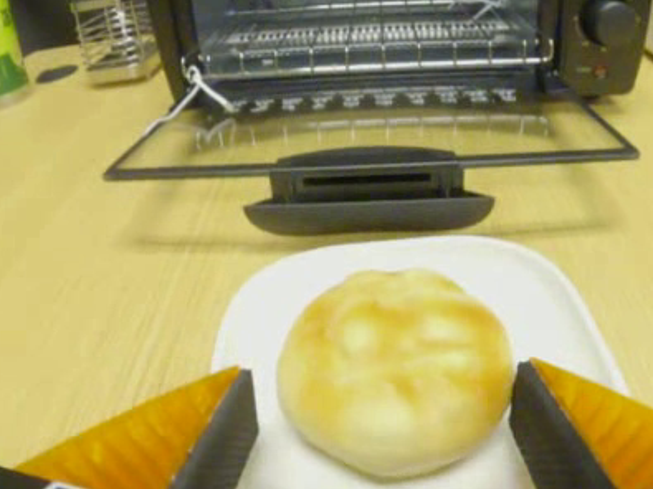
additional distance pixel [28, 284] beyond pixel [323, 410]:
10.6 centimeters
depth at the round golden bun @ [395, 370]:
14.7 centimeters
distance between pixel [28, 284] and pixel [323, 410]:
18.7 centimeters
point-to-point distance pixel [412, 435]–the round golden bun @ [395, 370]:
2.2 centimeters
distance to pixel [190, 124] minus distance to pixel [412, 435]:
24.1 centimeters
farther target (pixel [552, 281], pixel [225, 132]):
pixel [225, 132]
